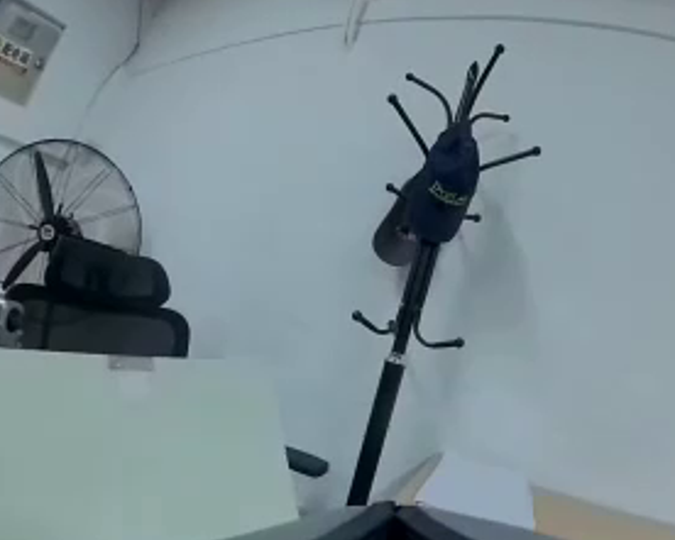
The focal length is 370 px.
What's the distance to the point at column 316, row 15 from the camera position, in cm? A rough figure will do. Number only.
143
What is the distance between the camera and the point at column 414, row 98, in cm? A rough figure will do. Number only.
112
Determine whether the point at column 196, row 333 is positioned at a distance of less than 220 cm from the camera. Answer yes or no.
yes
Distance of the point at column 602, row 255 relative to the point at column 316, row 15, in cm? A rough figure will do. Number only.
142
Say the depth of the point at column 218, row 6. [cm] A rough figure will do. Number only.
181
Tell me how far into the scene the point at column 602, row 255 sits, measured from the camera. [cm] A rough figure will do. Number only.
77
